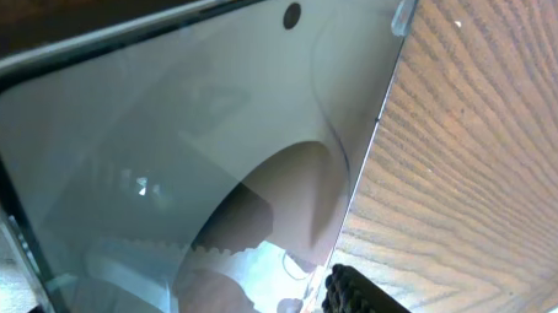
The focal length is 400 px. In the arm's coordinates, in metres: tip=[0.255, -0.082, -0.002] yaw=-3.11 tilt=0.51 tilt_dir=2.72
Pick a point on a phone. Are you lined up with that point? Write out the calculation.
Phone: at (164, 135)
Spot straight below the gripper: (210, 276)
Gap right in the picture ≈ -0.008 m
Gap up in the picture ≈ 0.046 m
Picture right, in the arm's axes = (cos(yaw), sin(yaw)) = (cos(-3.11), sin(-3.11)) = (-1.000, -0.032)
Picture up, in the arm's axes = (-sin(yaw), cos(yaw)) = (0.032, -1.000)
Move = gap right * picture right + gap up * picture up = -0.008 * (-1.000, -0.032) + 0.046 * (0.032, -1.000) = (0.009, -0.046) m
Goal = tip + move = (0.255, -0.082) + (0.009, -0.046) = (0.264, -0.128) m
Length of the move = sqrt(0.009^2 + (-0.046)^2) = 0.047 m
Lined up (within 0.02 m)? 0.047 >= 0.02, so no
